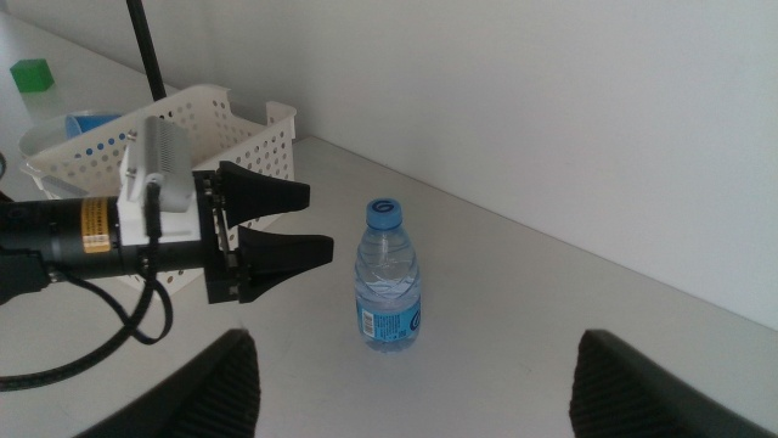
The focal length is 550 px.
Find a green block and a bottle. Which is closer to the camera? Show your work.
Green block: pixel (33, 76), depth ≈ 106.4 cm
Bottle: pixel (389, 282), depth ≈ 49.9 cm
Depths: 49.9 < 106.4
Closer to the camera: bottle
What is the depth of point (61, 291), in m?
0.66
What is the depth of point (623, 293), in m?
0.64
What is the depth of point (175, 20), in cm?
101.8
